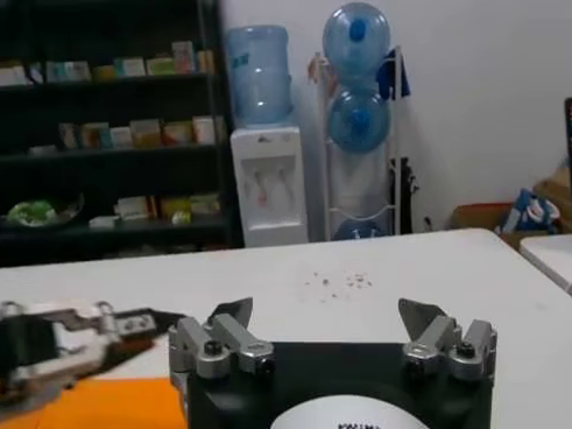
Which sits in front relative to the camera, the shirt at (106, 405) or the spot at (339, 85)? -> The shirt at (106, 405) is the nearer one.
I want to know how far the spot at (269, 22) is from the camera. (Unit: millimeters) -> Maybe 1837 millimeters.
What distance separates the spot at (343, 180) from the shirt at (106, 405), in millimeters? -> My estimate is 1773 millimeters.
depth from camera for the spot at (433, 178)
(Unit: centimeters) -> 205.4 centimeters or so.
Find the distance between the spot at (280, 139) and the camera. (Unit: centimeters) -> 163.2 centimeters, roughly.
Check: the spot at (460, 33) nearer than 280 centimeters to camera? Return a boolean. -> true
